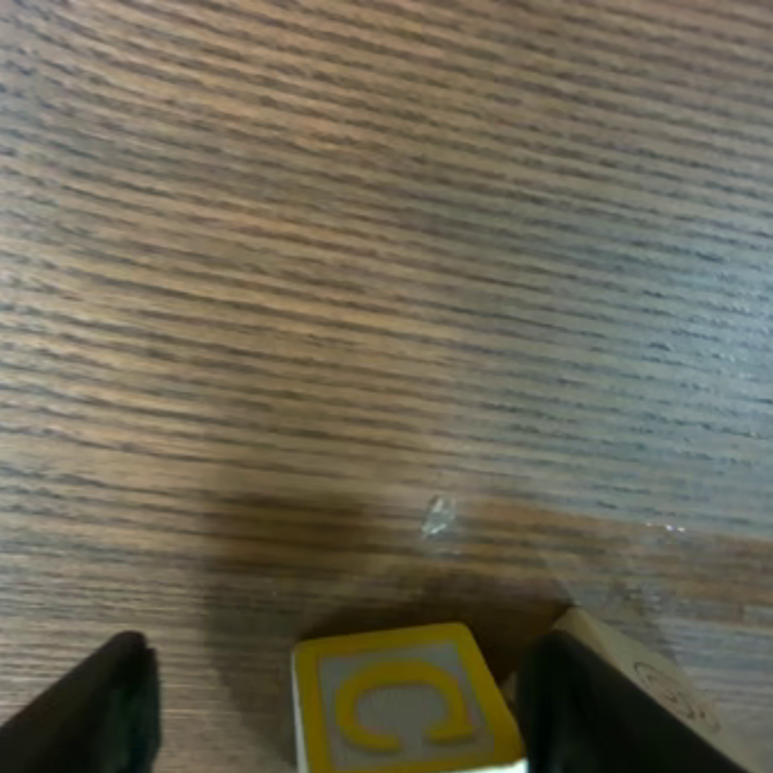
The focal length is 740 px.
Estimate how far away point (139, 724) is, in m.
0.087
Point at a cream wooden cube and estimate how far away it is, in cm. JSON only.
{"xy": [411, 751], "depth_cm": 9.7}
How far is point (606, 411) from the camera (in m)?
0.113
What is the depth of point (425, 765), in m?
0.095
